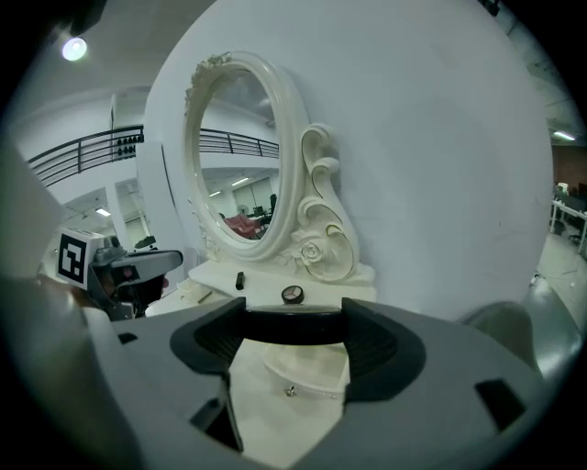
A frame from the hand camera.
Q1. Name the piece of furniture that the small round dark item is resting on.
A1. It is resting on the white vanity table.

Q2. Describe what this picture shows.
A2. A wide-angle view from a gripper shows an ornate white dressing table with a mirror and a few small items on it, against a white wall in a large indoor space with a railed upper level.

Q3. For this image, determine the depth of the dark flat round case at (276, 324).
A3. 0.073 metres

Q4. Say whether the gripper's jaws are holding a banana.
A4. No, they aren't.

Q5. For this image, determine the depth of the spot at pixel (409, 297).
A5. 0.245 metres

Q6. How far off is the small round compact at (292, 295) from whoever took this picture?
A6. 0.285 metres

